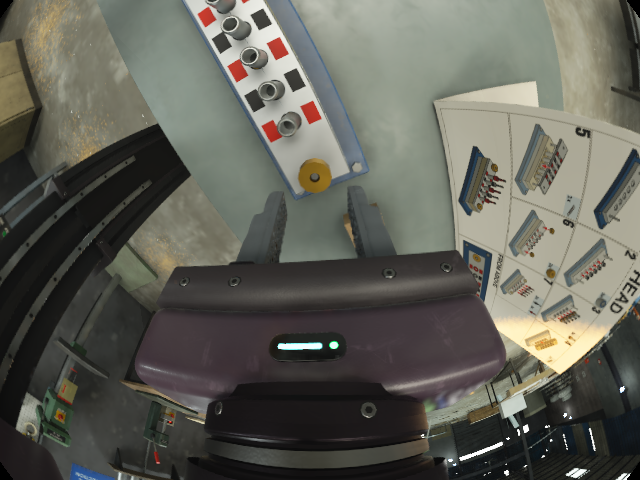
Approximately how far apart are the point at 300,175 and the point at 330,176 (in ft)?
0.083

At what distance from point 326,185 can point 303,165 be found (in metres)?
0.026

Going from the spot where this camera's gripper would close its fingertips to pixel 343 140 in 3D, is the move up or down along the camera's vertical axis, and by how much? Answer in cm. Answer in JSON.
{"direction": "up", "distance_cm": 8.3}

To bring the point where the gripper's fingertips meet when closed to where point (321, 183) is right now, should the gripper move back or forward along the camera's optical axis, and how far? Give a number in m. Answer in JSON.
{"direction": "forward", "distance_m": 0.036}

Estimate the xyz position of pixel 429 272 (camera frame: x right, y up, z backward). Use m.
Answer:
(0.036, -0.011, -0.070)

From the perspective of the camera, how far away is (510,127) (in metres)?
0.159

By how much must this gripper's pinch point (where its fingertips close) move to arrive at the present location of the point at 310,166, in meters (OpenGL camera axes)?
(-0.005, 0.033, -0.026)

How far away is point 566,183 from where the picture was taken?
13.1 cm

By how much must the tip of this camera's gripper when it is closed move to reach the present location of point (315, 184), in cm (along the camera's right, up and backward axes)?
(-0.2, 2.0, -3.6)

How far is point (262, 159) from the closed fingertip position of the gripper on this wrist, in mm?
153

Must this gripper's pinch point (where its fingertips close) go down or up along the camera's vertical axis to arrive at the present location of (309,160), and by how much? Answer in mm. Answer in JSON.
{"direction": "up", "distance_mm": 40}

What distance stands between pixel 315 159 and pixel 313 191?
0.028 m

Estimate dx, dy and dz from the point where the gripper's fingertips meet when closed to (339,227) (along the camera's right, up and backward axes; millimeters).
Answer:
(31, -9, -179)

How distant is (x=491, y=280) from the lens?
12.40 inches

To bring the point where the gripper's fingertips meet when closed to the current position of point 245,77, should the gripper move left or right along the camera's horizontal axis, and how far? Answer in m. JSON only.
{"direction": "left", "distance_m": 0.060}

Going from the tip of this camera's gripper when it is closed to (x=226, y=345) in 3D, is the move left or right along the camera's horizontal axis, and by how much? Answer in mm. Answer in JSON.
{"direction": "left", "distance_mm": 22}

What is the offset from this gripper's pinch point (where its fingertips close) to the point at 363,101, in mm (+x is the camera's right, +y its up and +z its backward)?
(52, 131, -71)

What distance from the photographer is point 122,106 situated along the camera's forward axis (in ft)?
2.672

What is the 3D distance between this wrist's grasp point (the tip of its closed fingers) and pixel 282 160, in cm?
7.0

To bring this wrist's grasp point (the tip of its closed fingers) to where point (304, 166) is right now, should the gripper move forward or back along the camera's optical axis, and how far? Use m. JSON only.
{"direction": "forward", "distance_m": 0.026}
